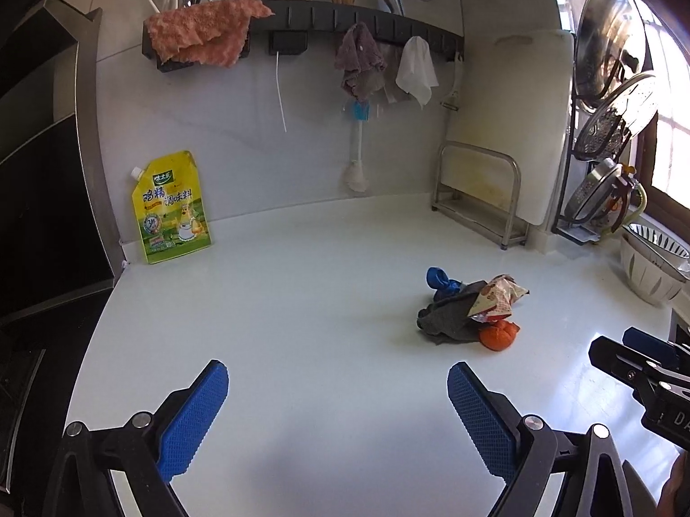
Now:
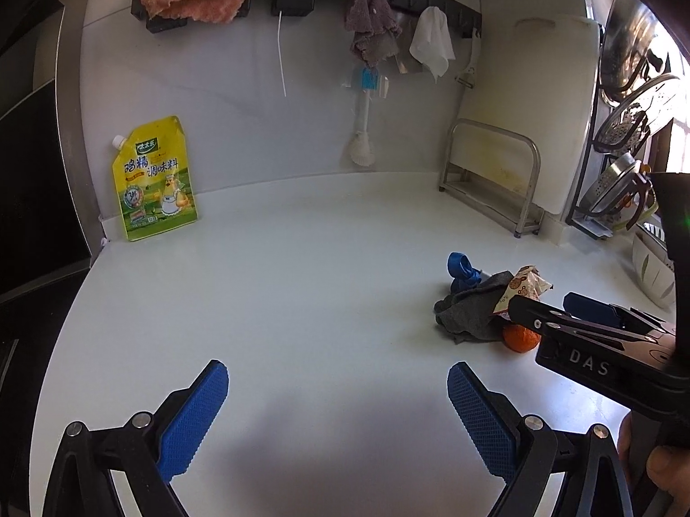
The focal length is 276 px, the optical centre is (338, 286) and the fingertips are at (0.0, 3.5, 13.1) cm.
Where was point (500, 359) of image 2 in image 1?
[478, 357]
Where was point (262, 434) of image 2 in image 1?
[271, 439]
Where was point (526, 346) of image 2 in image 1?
[500, 345]
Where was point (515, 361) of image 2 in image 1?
[492, 359]
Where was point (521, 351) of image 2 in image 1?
[497, 349]
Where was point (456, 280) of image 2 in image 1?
[437, 291]
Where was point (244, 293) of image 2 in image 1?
[254, 309]
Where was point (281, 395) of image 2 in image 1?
[286, 400]
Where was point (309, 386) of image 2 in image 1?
[309, 390]
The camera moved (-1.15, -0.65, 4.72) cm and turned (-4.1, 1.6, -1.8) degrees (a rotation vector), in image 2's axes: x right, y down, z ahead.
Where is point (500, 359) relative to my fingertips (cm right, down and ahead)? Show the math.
In image 1: (478, 357)
Lens distortion: too large to triangulate
Depth by eye ≈ 20.1 cm
Right of the camera ≈ 13.9 cm
Down from the camera ≈ 6.3 cm
From the fingertips = (right, down, depth) - fingertips = (13.9, 6.3, 20.1) - (0.0, 3.5, 13.1) = (13.9, 2.8, 7.0) cm
Would closing now pinch that exact spot? no
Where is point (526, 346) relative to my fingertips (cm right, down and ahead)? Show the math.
In image 1: (500, 345)
Lens distortion: too large to triangulate
Depth by eye ≈ 19.7 cm
Right of the camera ≈ 16.5 cm
Down from the camera ≈ 5.3 cm
From the fingertips = (right, down, depth) - fingertips = (16.5, 5.3, 19.7) - (0.0, 3.5, 13.1) = (16.5, 1.8, 6.6) cm
Would closing now pinch that exact spot? no
